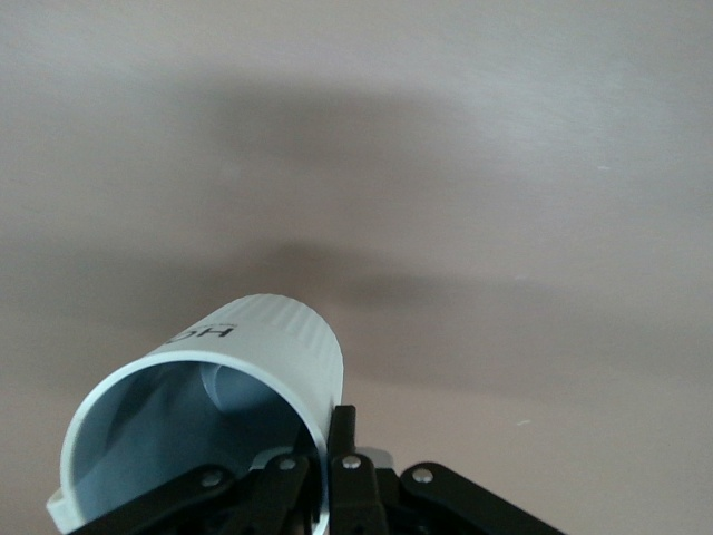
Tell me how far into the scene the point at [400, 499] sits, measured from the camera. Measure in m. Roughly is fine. approximately 0.11 m
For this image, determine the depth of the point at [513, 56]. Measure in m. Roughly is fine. approximately 0.23 m
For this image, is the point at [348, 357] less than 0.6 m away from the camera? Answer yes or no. yes
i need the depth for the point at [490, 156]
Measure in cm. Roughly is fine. approximately 25 cm
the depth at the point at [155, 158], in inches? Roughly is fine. approximately 11 in
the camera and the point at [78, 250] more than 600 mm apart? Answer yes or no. no
